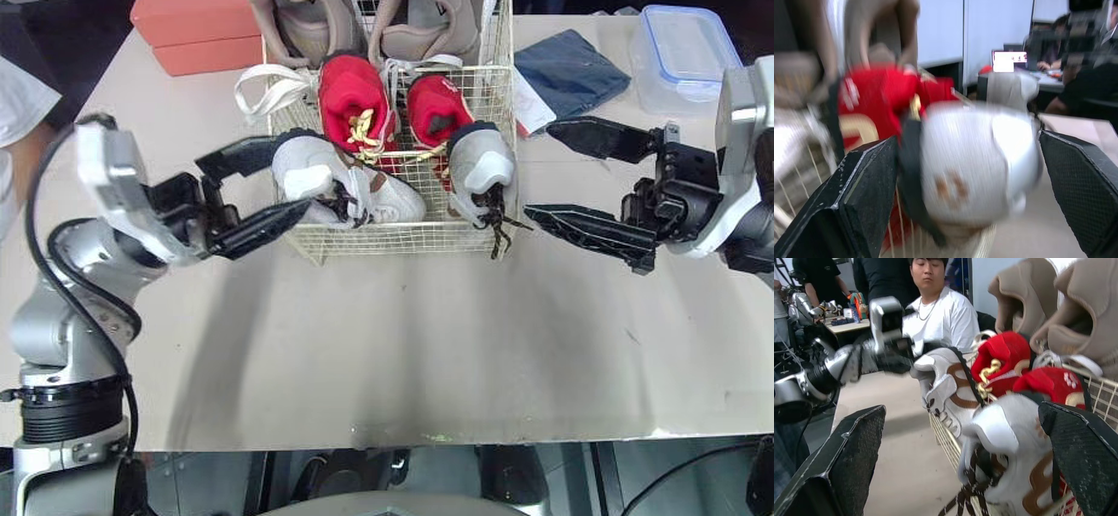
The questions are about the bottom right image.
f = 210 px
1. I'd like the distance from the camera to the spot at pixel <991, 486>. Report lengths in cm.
15.2 centimeters.
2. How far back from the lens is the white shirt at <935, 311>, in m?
Maybe 0.915 meters.
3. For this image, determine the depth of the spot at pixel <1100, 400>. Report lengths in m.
About 0.198 meters from the camera.
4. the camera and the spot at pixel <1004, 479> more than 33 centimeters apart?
no
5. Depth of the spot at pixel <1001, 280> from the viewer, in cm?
26.9 centimeters.
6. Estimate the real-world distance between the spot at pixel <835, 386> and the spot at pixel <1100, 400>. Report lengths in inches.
Straight line: 15.7 inches.
